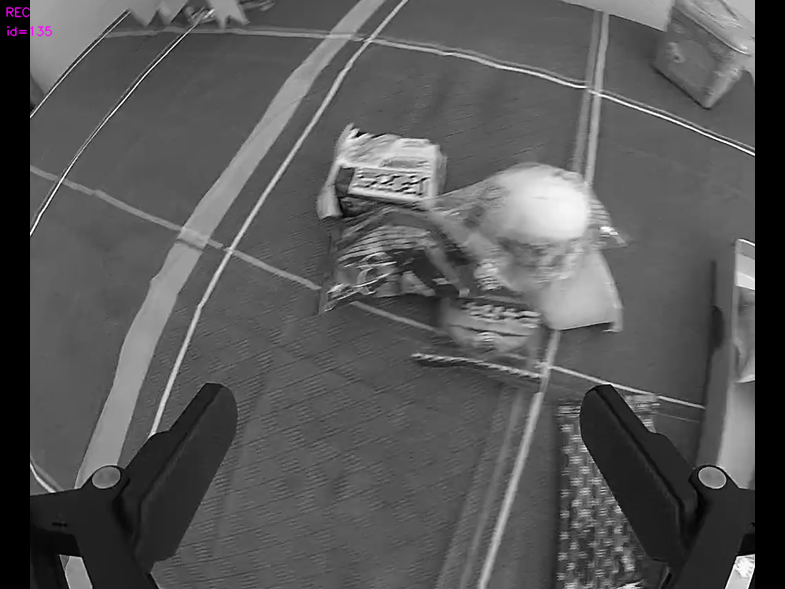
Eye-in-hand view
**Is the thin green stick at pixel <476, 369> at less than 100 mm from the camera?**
No

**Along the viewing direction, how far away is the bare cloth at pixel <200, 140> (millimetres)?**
About 294 mm

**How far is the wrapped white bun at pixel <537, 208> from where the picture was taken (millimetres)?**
About 190 mm

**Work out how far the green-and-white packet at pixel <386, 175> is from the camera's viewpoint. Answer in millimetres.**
About 236 mm

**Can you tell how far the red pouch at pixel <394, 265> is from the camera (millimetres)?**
About 202 mm

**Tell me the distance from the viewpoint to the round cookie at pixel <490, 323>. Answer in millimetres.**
About 203 mm

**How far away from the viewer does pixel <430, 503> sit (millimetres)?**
About 191 mm

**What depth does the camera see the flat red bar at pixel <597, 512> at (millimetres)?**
About 172 mm

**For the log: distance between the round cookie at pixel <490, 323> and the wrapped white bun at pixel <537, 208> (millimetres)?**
About 60 mm

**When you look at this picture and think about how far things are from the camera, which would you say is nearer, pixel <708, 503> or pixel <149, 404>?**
Pixel <708, 503>

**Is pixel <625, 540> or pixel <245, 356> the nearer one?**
Pixel <625, 540>

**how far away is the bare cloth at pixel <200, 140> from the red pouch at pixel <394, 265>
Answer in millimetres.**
About 209 mm

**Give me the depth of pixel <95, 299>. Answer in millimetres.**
About 247 mm

